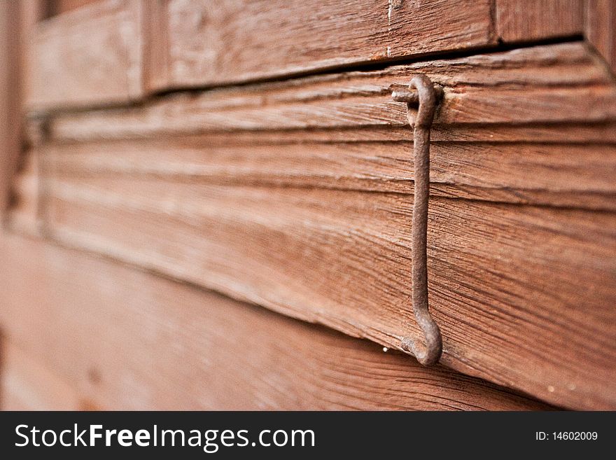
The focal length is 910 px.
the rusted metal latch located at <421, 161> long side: 9.5 centimeters
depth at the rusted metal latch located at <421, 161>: 29.7 centimeters
